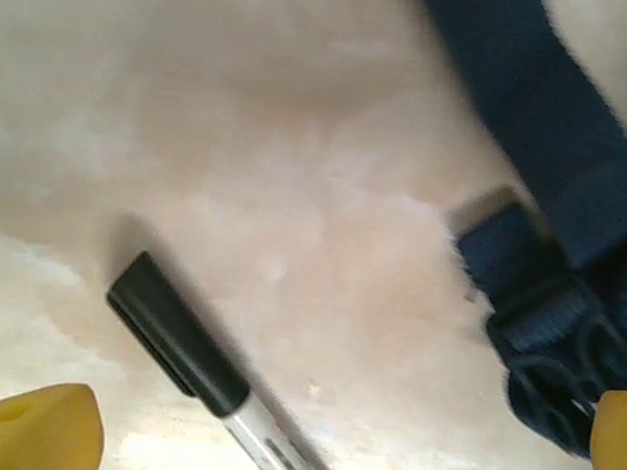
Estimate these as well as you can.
Prompt: Determine the left-right offset of the pen at (193,356) from the fingertips. A rough figure will do.
Response: 3 cm left.

Prompt: to get to the strap at (517,63), which way does the gripper go and how far on each axis
A rough figure will do.
Response: 4 cm right, 4 cm up and 7 cm forward.

Prompt: How far forward of the tool tip is the pen at (193,356), along the tool axis? A rough figure will do.
Response: 3 cm.

